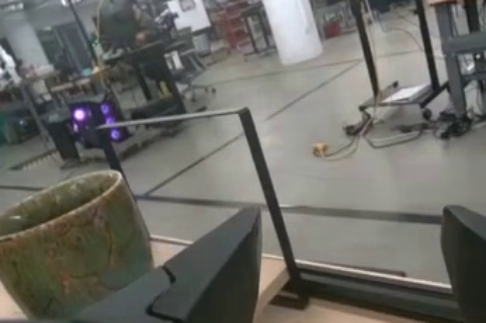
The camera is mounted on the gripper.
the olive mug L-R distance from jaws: left by 16.5 centimeters
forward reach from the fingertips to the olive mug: 15.6 centimeters
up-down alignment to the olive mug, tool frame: down by 10.9 centimeters
